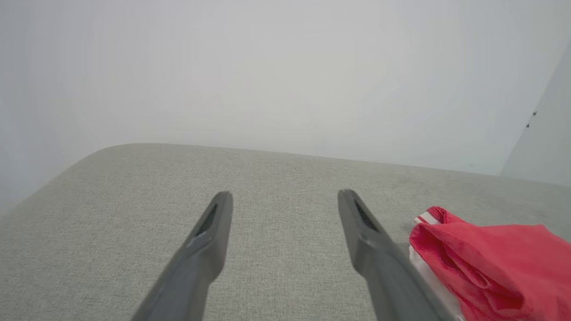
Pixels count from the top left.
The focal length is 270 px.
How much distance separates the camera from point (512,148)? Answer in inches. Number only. 26.6
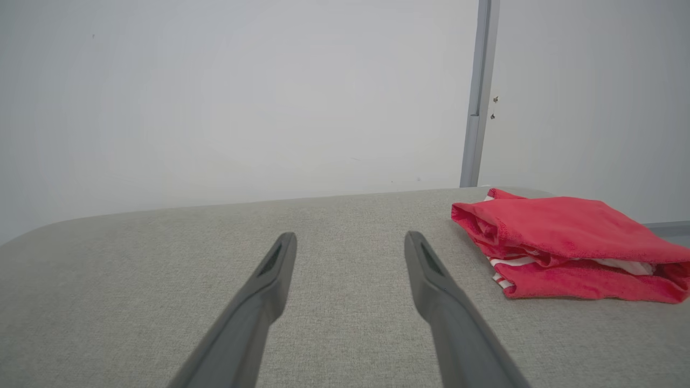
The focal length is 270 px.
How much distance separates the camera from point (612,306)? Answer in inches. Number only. 9.0
